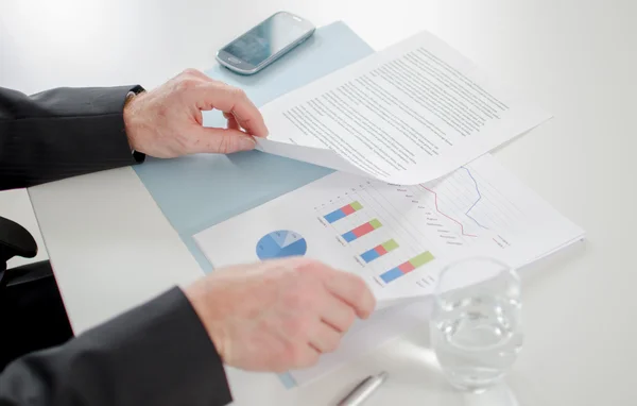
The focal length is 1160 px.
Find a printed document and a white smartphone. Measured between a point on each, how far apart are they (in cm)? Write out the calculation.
Printed document: at (397, 115), depth ≈ 114.9 cm
White smartphone: at (264, 43), depth ≈ 125.5 cm
Offset across the image ≈ 16.2 cm
Depth offset = 125.5 − 114.9 = 10.6 cm
Total distance = √(offset across the image² + depth offset²) = √(16.2² + 10.6²) = 19.4 cm
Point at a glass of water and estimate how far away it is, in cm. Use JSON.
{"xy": [477, 322], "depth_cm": 93.2}
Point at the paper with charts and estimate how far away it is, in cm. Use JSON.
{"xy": [395, 227], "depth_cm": 102.7}
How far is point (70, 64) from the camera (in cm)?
132.0
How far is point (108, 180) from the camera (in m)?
1.12
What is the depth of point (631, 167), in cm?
107.7
